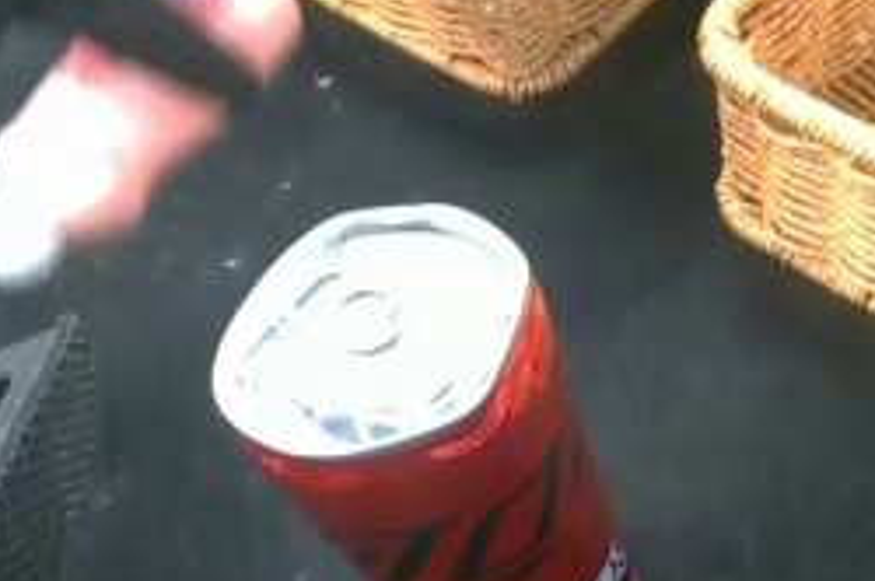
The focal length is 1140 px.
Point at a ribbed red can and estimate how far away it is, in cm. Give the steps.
Location: (449, 467)
Opposite edges: (356, 561), (565, 370)
Size in the image = sqrt((565 - 356)^2 + (561 - 370)^2) = 283 px
Physical size: about 5.2 cm
Distance from the camera = focal length * physical size / size in the image = 1140 * 5.2 / 283 = 20.9 cm
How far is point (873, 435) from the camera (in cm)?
31.4
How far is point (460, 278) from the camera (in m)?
0.195
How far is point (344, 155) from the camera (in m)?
0.433
